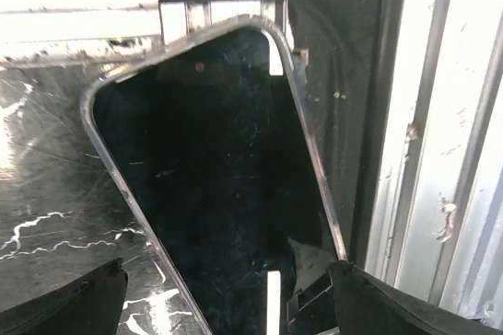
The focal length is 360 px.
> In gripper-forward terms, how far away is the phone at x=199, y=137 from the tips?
Still 0.026m.
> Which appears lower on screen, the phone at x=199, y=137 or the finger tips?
In the camera image, the finger tips appear lower than the phone at x=199, y=137.
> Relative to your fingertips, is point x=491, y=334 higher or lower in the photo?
Point x=491, y=334 is lower in the photo.
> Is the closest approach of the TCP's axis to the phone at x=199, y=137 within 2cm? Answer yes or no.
no
